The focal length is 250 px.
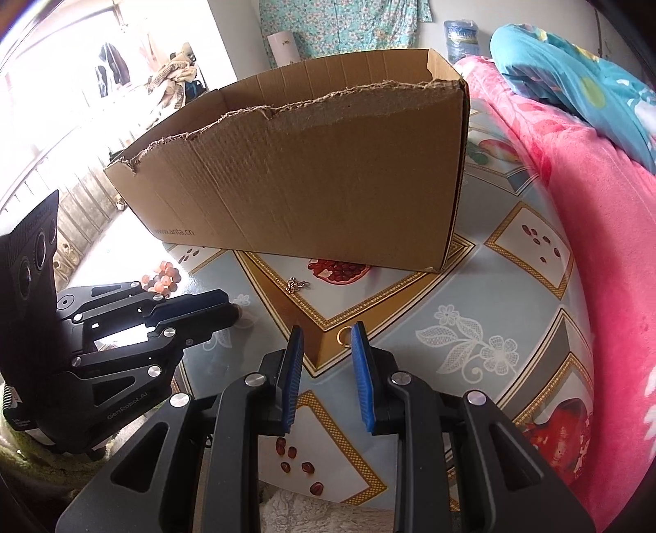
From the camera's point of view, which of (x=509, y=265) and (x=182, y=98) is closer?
(x=509, y=265)

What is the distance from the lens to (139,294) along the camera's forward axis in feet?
0.446

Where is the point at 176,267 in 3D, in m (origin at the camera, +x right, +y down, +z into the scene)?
(-0.143, -0.004, 0.214)

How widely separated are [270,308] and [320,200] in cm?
7.7

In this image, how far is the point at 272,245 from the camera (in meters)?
0.180

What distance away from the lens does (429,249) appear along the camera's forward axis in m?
0.133

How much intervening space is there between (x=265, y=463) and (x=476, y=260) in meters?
0.173

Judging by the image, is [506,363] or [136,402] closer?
[136,402]

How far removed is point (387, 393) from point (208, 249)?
0.658 feet

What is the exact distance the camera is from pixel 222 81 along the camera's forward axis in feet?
4.388

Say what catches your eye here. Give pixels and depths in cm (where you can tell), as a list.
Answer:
- thin gold ring [345, 337]
- pink blanket [595, 226]
- patterned tablecloth [472, 328]: 11.9 cm
- box [328, 176]: 11.4 cm

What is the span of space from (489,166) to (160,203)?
1.009 feet

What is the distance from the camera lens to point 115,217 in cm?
171.2

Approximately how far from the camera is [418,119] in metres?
0.077

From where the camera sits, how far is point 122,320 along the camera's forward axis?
4.83 inches

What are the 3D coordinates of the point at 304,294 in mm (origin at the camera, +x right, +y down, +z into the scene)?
(-13, 15, 162)

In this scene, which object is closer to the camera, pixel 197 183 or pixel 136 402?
pixel 136 402

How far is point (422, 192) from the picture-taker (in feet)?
0.342
